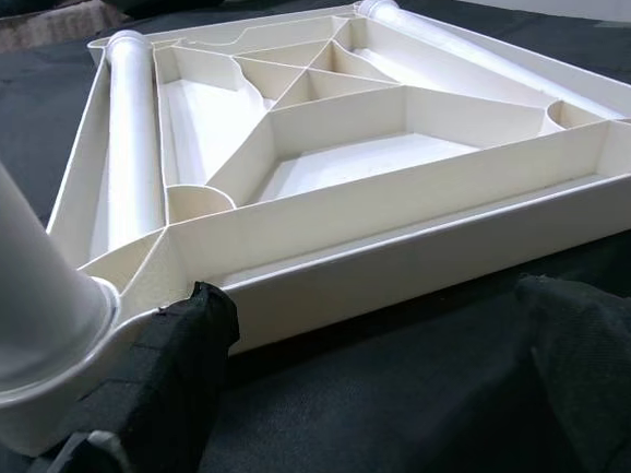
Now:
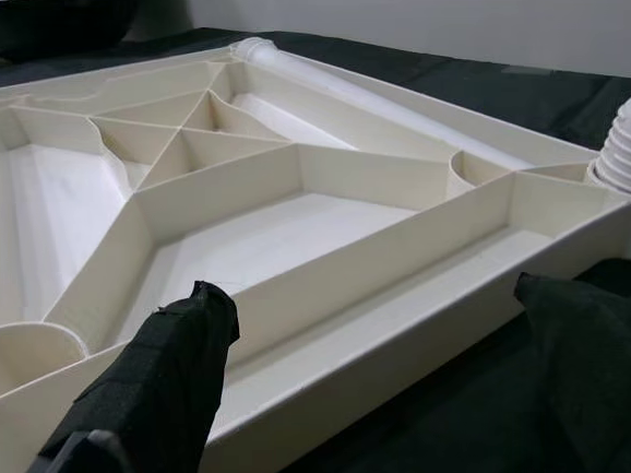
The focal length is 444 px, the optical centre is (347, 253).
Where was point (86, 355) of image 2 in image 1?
[234, 207]
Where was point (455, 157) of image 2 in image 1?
[553, 106]
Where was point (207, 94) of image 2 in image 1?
[331, 43]
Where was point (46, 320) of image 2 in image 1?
[206, 185]
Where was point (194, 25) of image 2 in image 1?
out of view
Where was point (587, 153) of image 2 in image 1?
out of view
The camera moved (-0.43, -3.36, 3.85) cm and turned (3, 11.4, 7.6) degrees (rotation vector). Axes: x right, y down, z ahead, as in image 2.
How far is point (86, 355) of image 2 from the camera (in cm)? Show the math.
Same point in image 1: (234, 207)
Lens distortion: small
Corrected for the turn = (234, 207) rotated by (-3, -11.4, -7.6) degrees = (130, 250)
Parallax in y = 250 - 355 = -105 px
Pixels from centre = 250 - 253 = -3 px
Depth = (focal length · move down - pixels from centre · move ahead) / parallax = (444 · (-3.36) - (-3) · 3.85) / (-105) = (-1491.84 - (-11.55)) / (-105) = -1480.29 / (-105) = 14.1 cm
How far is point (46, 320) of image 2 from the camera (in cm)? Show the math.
Same point in image 1: (206, 185)
Lens distortion: small
Corrected for the turn = (206, 185) rotated by (-3, -11.4, -7.6) degrees = (95, 231)
Parallax in y = 231 - 320 = -89 px
Pixels from centre = 231 - 253 = -22 px
Depth = (focal length · move down - pixels from centre · move ahead) / parallax = (444 · (-3.36) - (-22) · 3.85) / (-89) = (-1491.84 - (-84.7)) / (-89) = -1407.14 / (-89) = 15.8 cm
